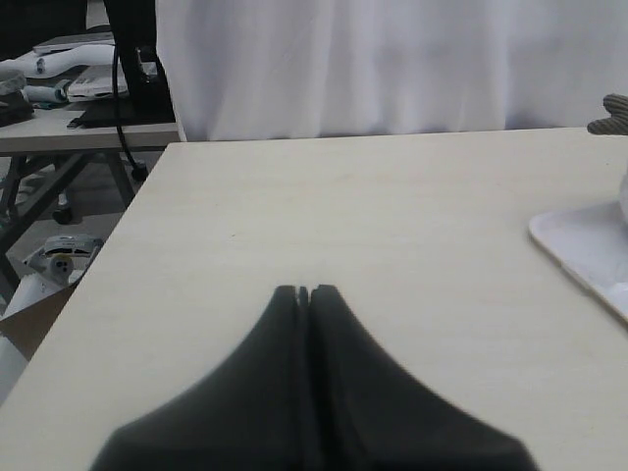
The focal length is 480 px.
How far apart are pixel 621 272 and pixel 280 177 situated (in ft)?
1.226

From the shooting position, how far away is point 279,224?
1.699ft

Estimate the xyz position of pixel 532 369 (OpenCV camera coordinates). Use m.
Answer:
(0.153, 0.108, 0.339)

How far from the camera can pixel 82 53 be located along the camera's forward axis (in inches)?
40.53

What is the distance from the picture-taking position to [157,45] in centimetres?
64.6

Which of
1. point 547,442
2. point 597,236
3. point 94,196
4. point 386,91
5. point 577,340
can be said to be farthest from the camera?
point 94,196

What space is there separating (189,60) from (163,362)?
17.17 inches

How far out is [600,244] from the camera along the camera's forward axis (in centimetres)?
45.2

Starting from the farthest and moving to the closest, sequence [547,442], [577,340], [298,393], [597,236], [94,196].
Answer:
[94,196], [597,236], [577,340], [547,442], [298,393]

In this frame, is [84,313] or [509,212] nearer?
[84,313]

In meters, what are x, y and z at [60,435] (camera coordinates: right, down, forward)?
(-0.164, 0.145, 0.319)

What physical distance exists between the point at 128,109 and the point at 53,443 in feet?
2.017

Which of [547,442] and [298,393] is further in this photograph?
[547,442]

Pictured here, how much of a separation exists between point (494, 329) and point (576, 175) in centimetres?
29.0

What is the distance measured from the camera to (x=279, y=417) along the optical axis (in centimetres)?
6.1

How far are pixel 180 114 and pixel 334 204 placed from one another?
30.1 cm

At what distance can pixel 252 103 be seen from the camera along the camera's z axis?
2.253 ft

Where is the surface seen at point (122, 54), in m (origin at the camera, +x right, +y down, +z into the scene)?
(-0.300, -0.251, 0.768)

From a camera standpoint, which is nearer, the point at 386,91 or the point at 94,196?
the point at 386,91

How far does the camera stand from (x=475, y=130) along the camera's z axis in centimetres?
70.0

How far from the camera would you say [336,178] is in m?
0.601

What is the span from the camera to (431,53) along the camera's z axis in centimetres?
65.0

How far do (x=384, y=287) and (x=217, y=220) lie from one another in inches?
8.28
